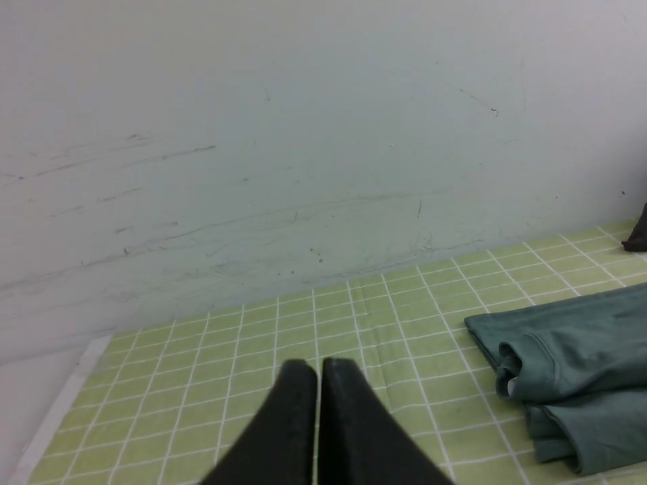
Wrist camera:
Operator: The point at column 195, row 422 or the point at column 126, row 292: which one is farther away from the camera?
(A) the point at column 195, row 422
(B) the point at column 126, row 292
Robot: B
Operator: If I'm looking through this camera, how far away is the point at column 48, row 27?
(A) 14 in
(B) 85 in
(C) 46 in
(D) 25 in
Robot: D
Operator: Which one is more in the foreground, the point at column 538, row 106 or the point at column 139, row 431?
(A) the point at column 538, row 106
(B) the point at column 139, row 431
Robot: B
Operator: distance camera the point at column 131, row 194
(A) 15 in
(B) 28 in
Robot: B
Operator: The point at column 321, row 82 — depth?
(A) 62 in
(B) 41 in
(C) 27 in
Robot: C
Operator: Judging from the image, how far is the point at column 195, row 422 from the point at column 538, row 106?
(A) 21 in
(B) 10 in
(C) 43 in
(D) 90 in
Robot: A
